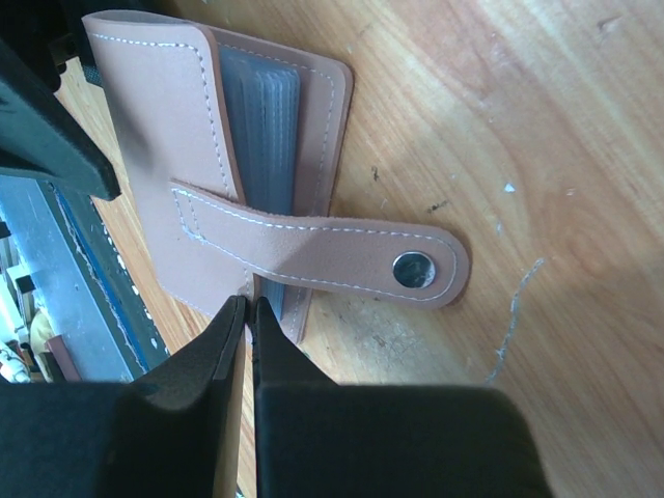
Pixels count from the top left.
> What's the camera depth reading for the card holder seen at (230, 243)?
13.0 centimetres
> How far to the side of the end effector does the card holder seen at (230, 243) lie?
Left: 0.5 centimetres
